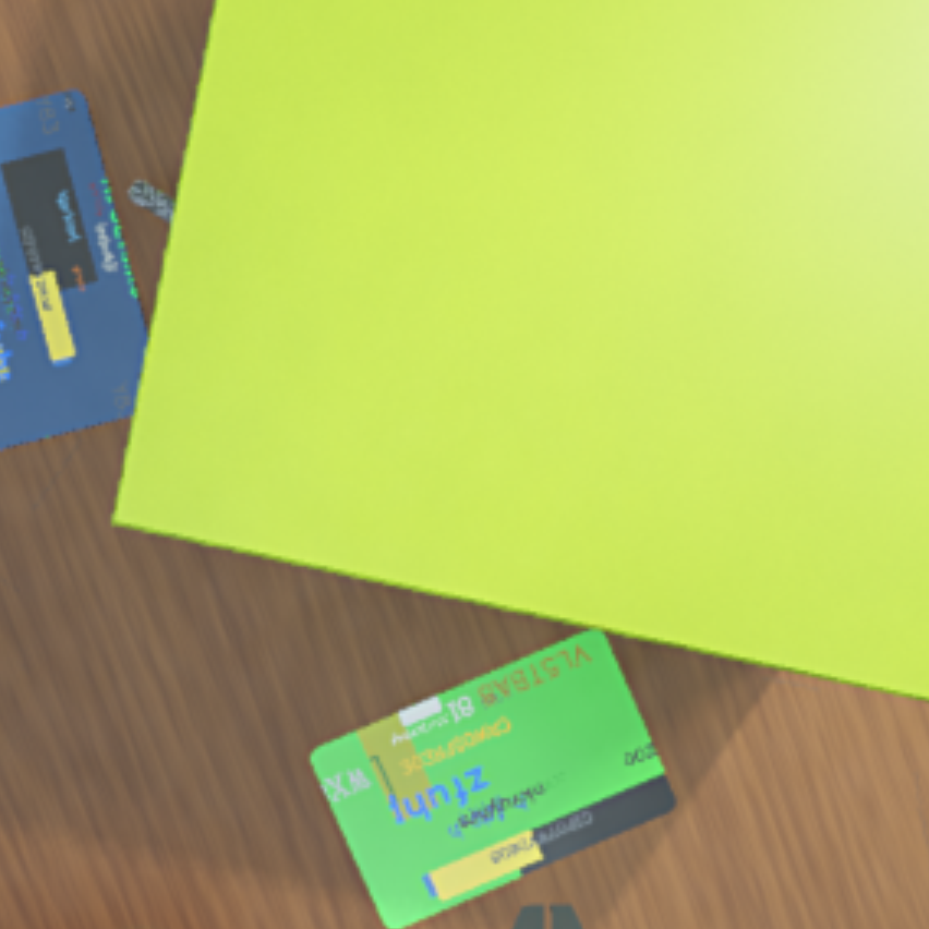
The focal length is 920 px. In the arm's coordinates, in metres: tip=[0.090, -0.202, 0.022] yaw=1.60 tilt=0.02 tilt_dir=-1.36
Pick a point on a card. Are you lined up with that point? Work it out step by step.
Card: at (495, 780)
Going straight down, the gripper lands at: (553, 754)
Offset right in the image ≈ -0.016 m
Offset up in the image ≈ -0.007 m
Image right, in the arm's axes = (cos(yaw), sin(yaw)) = (cos(1.60), sin(1.60)) = (-0.029, 1.000)
Image up, in the arm's axes = (-sin(yaw), cos(yaw)) = (-1.000, -0.029)
Move = offset right * image right + offset up * image up = -0.016 * (-0.029, 1.000) + (-0.007) * (-1.000, -0.029) = (0.007, -0.016) m
Target = tip + move = (0.090, -0.202) + (0.007, -0.016) = (0.097, -0.218) m
Length of the move = sqrt(0.007^2 + (-0.016)^2) = 0.017 m
Lined up (within 0.02 m)? 0.017 < 0.02, so yes
